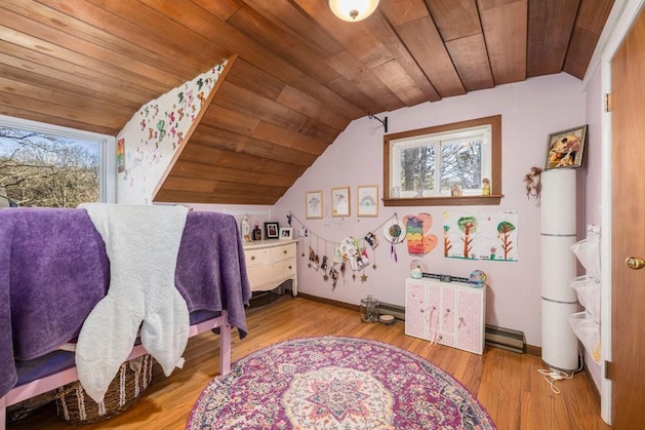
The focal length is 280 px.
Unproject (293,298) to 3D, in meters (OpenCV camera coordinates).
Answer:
(-0.36, 1.04, 3.51)

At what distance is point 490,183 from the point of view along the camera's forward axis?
2.29 m

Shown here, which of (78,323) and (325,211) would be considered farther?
(325,211)

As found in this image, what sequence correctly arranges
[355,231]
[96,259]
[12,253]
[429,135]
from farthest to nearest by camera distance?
[355,231], [429,135], [96,259], [12,253]

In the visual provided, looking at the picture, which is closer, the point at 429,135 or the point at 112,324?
the point at 112,324

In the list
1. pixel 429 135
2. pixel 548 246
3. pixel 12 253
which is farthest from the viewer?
pixel 429 135

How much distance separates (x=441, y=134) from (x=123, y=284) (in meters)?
2.58

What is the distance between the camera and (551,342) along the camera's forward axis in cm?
185

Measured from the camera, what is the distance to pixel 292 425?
136 cm

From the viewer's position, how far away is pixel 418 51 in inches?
69.2

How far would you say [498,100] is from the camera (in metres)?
2.24

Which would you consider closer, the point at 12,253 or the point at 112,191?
the point at 12,253

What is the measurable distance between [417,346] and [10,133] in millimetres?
3666

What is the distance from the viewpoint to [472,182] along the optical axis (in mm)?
2427

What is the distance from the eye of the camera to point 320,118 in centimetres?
272

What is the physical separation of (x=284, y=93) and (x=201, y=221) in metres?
1.25

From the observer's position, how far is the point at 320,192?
3.32 meters

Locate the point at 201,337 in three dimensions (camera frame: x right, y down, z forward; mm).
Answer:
(-1033, 1045, 2392)

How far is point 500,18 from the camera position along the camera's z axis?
1.44 metres

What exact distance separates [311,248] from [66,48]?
2.65m

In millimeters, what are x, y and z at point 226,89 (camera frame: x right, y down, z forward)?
(-681, -887, 1982)

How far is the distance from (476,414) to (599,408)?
0.65 metres

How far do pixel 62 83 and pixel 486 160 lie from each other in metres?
3.33
